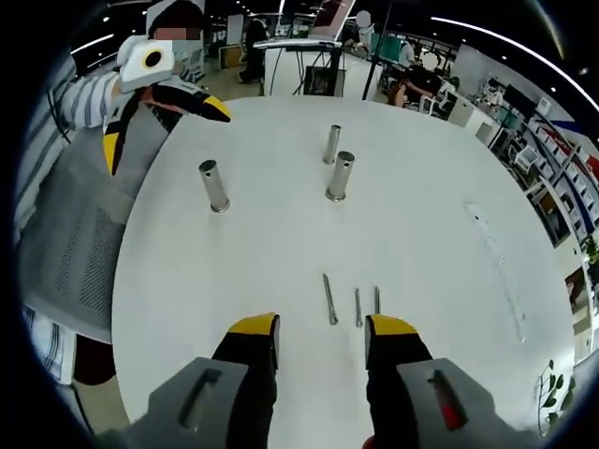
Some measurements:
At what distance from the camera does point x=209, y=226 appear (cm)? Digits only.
20.9
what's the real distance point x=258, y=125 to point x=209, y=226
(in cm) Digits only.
25.0
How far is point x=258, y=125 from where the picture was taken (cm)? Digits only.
35.0
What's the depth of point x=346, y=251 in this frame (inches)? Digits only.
8.4
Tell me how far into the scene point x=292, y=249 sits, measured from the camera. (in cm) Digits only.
20.7
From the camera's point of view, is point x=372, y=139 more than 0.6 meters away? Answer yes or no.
no
